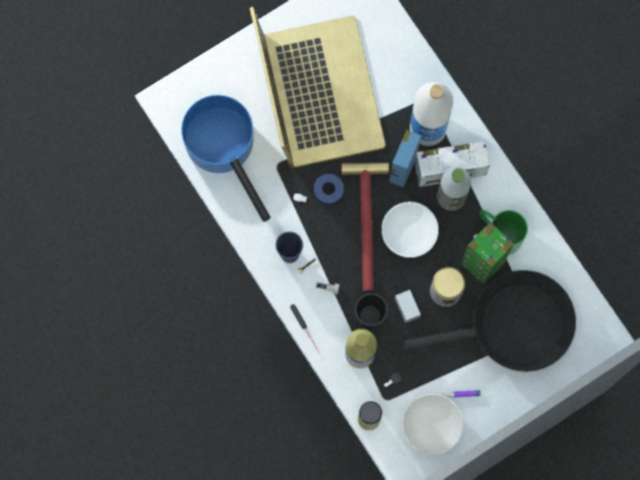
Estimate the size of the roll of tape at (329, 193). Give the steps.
Actual span: about 7.2 cm
Edges: (329, 174), (329, 204)
Span in the image = 204 - 174 = 30 px
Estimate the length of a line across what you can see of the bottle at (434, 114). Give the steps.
Actual span: about 8.2 cm
Edges: (413, 110), (449, 117)
Span in the image = sqrt((449 - 413)^2 + (117 - 110)^2) = 37 px
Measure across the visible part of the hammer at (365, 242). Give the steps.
Actual span: about 30.7 cm
Edges: (365, 163), (365, 291)
Span in the image = 291 - 163 = 128 px
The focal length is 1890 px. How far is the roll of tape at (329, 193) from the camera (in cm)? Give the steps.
Distance from the camera = focal length * actual span / span in the image = 1890 * 7.2 / 30 = 453.6 cm
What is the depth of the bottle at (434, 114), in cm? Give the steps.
Distance from the camera = focal length * actual span / span in the image = 1890 * 8.2 / 37 = 418.9 cm
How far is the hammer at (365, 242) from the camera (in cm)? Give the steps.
Distance from the camera = focal length * actual span / span in the image = 1890 * 30.7 / 128 = 453.3 cm
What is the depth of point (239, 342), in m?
5.088
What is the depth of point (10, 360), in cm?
507.5
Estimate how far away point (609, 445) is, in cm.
503.4
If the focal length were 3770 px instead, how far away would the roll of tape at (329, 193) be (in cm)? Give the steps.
Distance from the camera = focal length * actual span / span in the image = 3770 * 7.2 / 30 = 904.8 cm
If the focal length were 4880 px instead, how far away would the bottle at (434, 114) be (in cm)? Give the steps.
Distance from the camera = focal length * actual span / span in the image = 4880 * 8.2 / 37 = 1081.5 cm
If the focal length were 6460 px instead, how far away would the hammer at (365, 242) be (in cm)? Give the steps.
Distance from the camera = focal length * actual span / span in the image = 6460 * 30.7 / 128 = 1549.4 cm
